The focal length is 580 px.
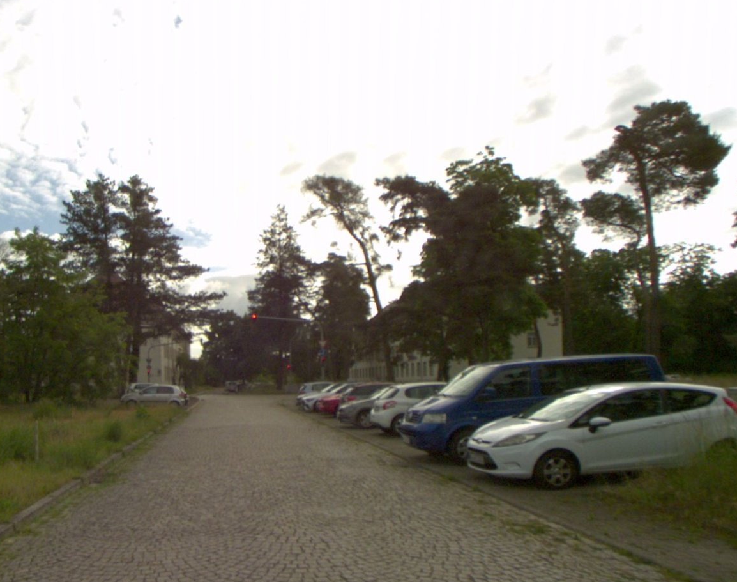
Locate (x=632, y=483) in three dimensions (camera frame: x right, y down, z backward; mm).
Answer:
(3797, 2930, -9624)

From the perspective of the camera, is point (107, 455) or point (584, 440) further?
point (107, 455)

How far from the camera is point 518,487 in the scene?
30.8 feet

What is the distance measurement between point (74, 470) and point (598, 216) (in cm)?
6299

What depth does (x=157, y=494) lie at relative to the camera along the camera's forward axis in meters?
8.15

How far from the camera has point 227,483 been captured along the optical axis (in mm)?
8682

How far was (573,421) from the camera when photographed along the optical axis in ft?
30.1

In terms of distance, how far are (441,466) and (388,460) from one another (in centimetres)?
126

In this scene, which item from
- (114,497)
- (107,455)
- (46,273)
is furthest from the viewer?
(46,273)

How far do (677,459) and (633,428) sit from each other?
75cm

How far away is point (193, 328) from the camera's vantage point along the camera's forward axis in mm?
54041

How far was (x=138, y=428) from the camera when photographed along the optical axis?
17.0 meters

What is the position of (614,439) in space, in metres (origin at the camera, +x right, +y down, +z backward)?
(3.30, 2.14, -9.08)

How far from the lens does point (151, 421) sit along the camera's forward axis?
63.4 ft

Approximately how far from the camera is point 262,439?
1511cm

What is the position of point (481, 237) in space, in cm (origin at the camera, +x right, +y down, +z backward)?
(567, -272, -3575)

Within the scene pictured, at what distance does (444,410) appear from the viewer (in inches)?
441

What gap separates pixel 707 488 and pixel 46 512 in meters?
7.90

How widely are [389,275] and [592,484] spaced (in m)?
44.8

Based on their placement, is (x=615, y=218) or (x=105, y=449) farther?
(x=615, y=218)

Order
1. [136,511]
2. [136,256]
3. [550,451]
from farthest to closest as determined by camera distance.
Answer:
[136,256] > [550,451] > [136,511]

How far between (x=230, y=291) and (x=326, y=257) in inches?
883
